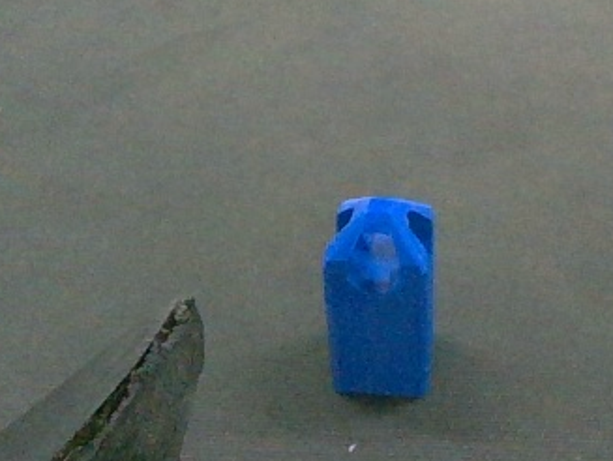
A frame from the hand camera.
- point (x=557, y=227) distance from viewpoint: 458 mm
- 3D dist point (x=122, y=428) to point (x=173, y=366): 12 mm
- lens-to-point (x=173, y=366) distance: 95 mm
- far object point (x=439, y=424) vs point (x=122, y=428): point (x=439, y=424)
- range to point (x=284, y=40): 752 mm
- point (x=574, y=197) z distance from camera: 486 mm
